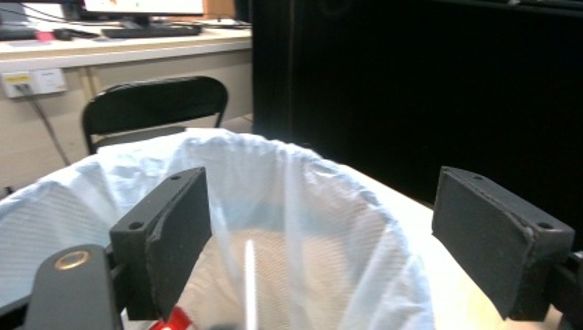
How far does the surface at (x=367, y=252) lie from the point of view of this shot? About 20.7 cm.
Find a thin white straw. Give the pixel, then the depth in cm. Not visible? Then just say "unknown". (x=249, y=282), 30.3 cm
Is the surface at (x=123, y=263) located more distant from the camera compared to the liner located at (x=83, y=200)? Yes or no? Not visible? Then just say "unknown". No
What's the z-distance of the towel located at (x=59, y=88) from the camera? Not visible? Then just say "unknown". unknown
If I'm looking through this camera, how far away is the surface at (x=440, y=29)? I'd estimate 116.2 cm.
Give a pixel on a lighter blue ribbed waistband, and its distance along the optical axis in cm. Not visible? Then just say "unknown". unknown
